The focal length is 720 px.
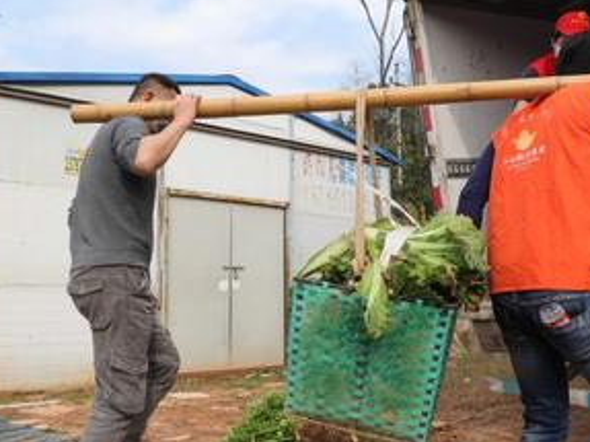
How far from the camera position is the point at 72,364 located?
8.43 metres

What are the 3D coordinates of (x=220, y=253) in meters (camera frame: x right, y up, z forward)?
(-1.03, -0.45, 9.86)

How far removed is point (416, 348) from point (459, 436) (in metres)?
3.01

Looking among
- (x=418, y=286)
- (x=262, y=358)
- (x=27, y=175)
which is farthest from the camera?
(x=262, y=358)

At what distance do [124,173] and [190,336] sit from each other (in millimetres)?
6741

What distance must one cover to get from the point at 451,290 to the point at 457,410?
4129 millimetres

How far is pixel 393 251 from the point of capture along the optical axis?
2.49 meters

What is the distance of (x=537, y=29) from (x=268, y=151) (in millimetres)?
5021

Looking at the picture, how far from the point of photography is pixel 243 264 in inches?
399

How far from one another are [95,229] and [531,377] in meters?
1.75

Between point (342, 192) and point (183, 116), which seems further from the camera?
point (342, 192)

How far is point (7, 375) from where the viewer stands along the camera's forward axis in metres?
7.99

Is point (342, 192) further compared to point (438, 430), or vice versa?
point (342, 192)

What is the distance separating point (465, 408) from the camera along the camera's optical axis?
252 inches

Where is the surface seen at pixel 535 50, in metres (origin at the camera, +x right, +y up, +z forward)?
(2.01, 1.44, 6.32)

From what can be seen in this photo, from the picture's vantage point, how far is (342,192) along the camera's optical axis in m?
11.8

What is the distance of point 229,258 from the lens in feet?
32.7

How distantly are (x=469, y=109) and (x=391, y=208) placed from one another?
275cm

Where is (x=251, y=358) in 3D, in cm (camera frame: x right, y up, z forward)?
(-63, -194, 1014)

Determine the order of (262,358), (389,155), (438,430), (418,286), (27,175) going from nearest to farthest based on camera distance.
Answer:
(418,286) → (438,430) → (27,175) → (262,358) → (389,155)

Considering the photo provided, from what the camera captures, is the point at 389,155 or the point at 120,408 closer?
the point at 120,408

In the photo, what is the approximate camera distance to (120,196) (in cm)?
293

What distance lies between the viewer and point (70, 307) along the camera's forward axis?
846cm
